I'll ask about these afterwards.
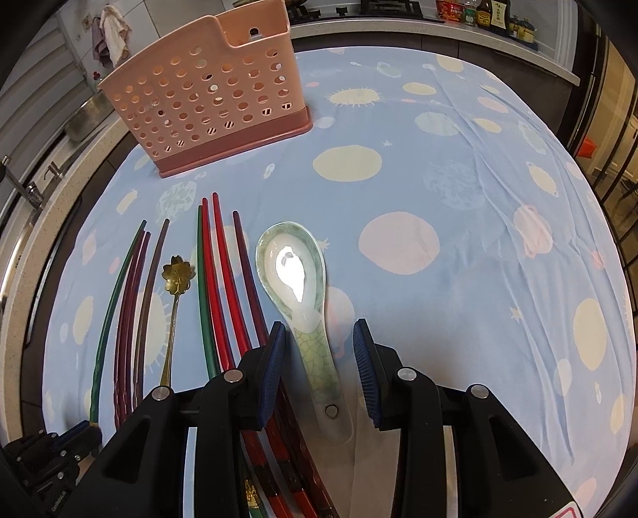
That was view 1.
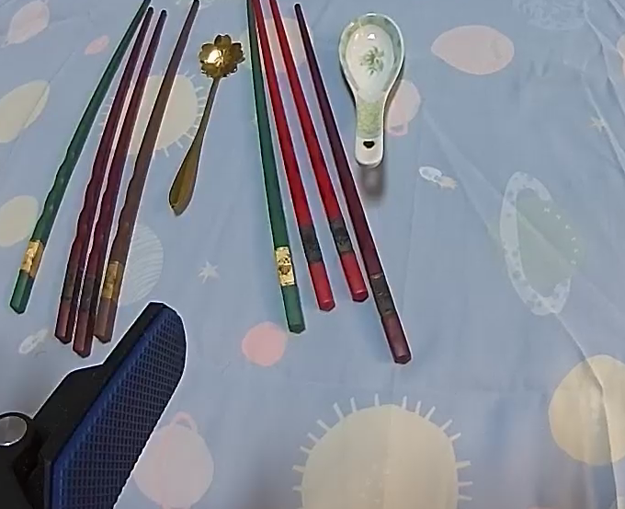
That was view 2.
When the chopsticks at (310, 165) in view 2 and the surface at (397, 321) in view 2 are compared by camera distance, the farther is the chopsticks at (310, 165) in view 2.
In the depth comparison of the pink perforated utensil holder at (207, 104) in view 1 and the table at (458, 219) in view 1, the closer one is the table.
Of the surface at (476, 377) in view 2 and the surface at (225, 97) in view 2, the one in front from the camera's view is the surface at (476, 377) in view 2.
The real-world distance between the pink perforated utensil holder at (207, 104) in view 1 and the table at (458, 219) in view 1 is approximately 223 mm.
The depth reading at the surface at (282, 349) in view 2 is 244 mm.
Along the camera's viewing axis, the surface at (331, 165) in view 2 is 285 mm out.
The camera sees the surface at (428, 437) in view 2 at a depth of 216 mm.
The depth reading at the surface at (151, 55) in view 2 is 342 mm.
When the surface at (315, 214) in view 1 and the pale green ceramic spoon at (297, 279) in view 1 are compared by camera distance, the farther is the surface at (315, 214) in view 1.
